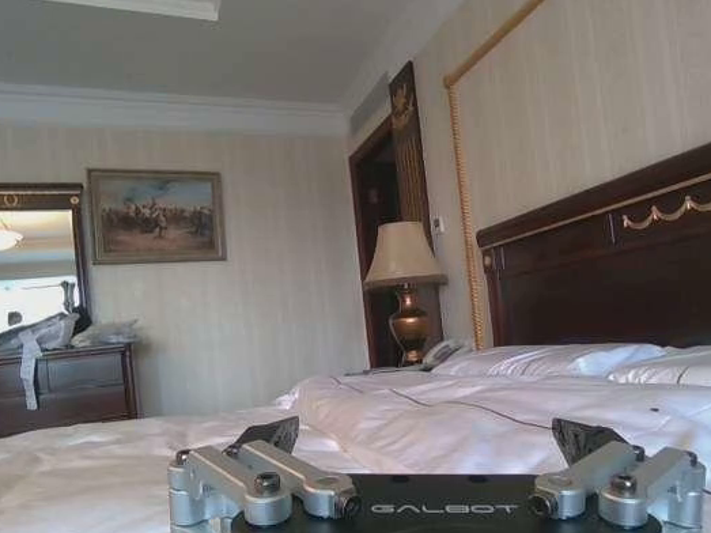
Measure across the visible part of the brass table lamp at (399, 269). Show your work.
Physical size ~ 61.2 cm
Opposite edges: (380, 225), (427, 334)
Size in pixels = sqrt((427 - 380)**2 + (334 - 225)**2) = 119 px
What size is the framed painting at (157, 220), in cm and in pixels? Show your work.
Physical size ~ 60.3 cm
Opposite edges: (157, 172), (157, 261)
Size in pixels = 261 - 172 = 89 px
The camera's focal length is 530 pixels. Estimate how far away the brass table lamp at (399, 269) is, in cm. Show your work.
Depth = focal length * physical size / size in pixels = 530 * 61.2 / 119 = 272.6 cm
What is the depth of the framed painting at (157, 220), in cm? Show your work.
Depth = focal length * physical size / size in pixels = 530 * 60.3 / 89 = 359.1 cm
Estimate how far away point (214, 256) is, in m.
3.639
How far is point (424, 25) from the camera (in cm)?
278.8
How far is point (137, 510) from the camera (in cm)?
69.3
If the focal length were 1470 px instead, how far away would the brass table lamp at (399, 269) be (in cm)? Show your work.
Depth = focal length * physical size / size in pixels = 1470 * 61.2 / 119 = 756.0 cm
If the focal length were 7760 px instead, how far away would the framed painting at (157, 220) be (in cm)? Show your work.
Depth = focal length * physical size / size in pixels = 7760 * 60.3 / 89 = 5257.6 cm
